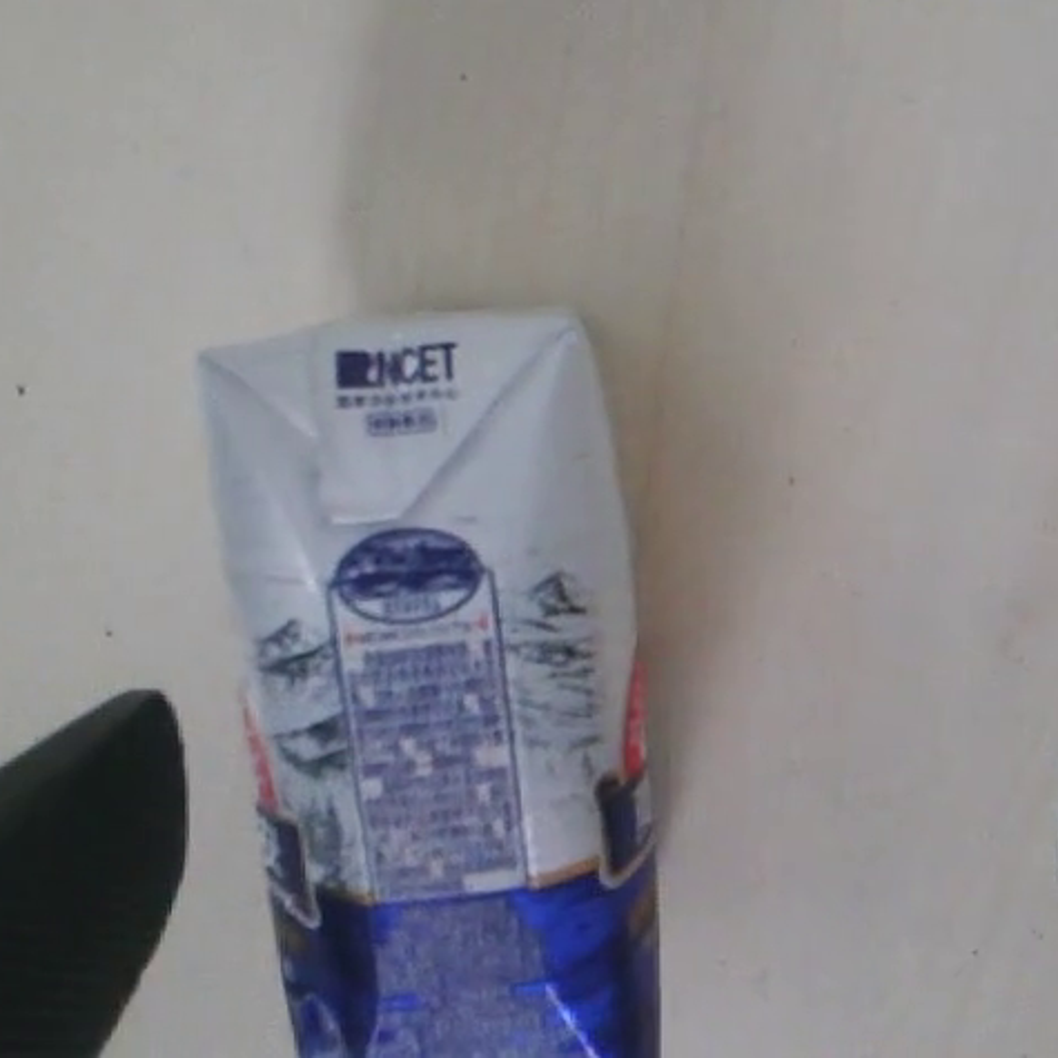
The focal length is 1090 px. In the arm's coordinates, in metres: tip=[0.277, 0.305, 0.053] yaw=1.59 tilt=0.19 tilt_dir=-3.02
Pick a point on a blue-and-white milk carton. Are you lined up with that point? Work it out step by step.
Blue-and-white milk carton: pixel (430, 749)
Where the gripper would land: (635, 725)
Error right in the picture ~ -0.023 m
Error up in the picture ~ -0.001 m
Picture right, in the arm's axes = (cos(yaw), sin(yaw)) = (cos(1.59), sin(1.59)) = (-0.019, 1.000)
Picture up, in the arm's axes = (-sin(yaw), cos(yaw)) = (-1.000, -0.019)
Move = error right * picture right + error up * picture up = -0.023 * (-0.019, 1.000) + (-0.001) * (-1.000, -0.019) = (0.001, -0.023) m
Goal = tip + move = (0.277, 0.305) + (0.001, -0.023) = (0.278, 0.282) m
Distance to move = sqrt(0.001**2 + (-0.023)**2) = 0.023 m
Lined up (within 0.02 m)? 0.023 >= 0.02, so no
